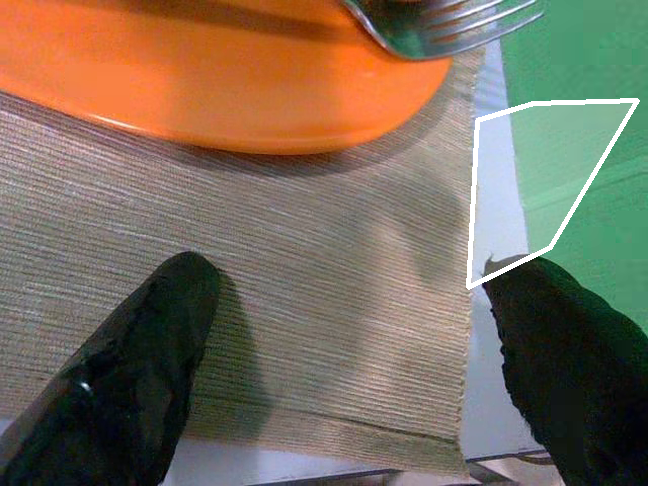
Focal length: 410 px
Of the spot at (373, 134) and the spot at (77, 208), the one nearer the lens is the spot at (77, 208).
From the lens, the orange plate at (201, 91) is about ten centimetres away.
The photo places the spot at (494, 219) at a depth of fifteen centimetres.
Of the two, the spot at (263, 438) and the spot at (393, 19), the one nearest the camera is the spot at (263, 438).
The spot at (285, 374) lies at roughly ten centimetres from the camera.
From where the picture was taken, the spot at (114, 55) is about nine centimetres away.
